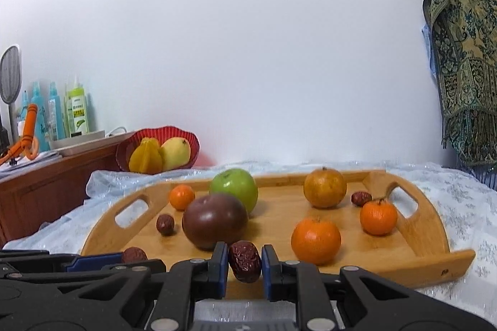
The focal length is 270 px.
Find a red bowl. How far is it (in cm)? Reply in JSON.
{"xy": [124, 150], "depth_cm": 65.6}
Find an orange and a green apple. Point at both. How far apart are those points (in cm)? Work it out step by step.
Orange: pixel (182, 194), depth ≈ 35.9 cm
Green apple: pixel (233, 181), depth ≈ 30.7 cm
Offset across the image ≈ 7.5 cm
Depth offset = 35.9 - 30.7 = 5.2 cm
Distance = sqrt(offset across the image^2 + depth offset^2) = sqrt(7.5^2 + 5.2^2) = 9.1 cm
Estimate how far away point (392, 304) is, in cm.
6.1
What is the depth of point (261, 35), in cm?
66.7
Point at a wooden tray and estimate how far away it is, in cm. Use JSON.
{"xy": [282, 209], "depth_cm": 33.7}
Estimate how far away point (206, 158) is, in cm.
80.6
